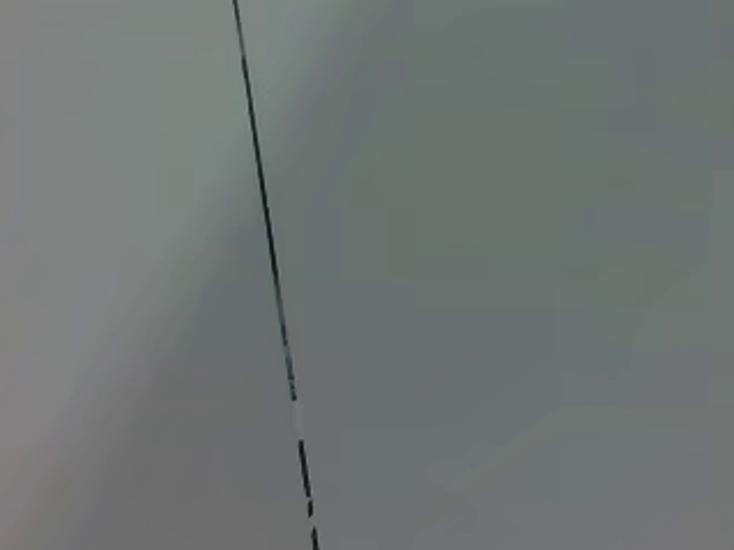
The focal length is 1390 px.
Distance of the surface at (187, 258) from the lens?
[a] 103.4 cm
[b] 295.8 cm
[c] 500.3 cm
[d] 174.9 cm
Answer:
[a] 103.4 cm
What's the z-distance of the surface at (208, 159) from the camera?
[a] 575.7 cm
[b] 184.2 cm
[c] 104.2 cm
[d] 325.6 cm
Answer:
[c] 104.2 cm
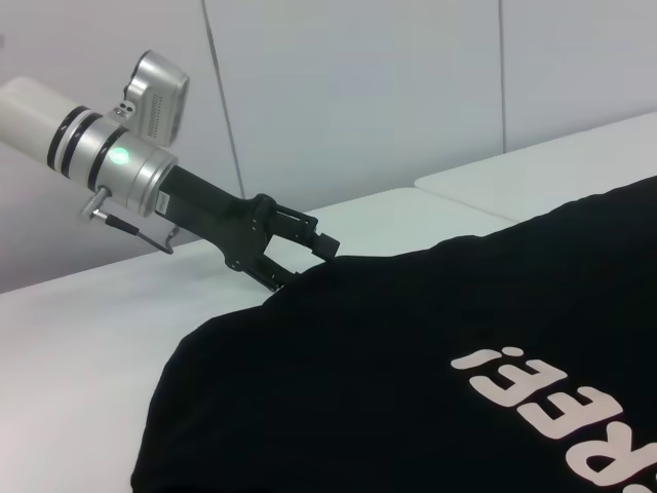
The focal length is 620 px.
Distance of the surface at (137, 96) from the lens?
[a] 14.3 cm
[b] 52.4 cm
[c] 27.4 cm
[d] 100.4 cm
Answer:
[b] 52.4 cm
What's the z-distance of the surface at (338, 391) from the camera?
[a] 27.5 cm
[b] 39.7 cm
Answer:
[b] 39.7 cm
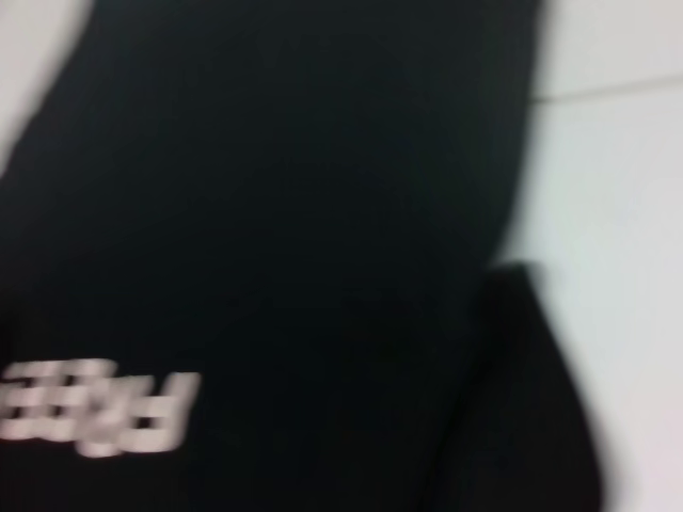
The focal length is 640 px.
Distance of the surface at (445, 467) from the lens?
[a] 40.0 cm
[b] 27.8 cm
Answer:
[b] 27.8 cm
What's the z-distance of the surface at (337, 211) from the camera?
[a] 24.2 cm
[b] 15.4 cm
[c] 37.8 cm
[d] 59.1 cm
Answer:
[c] 37.8 cm
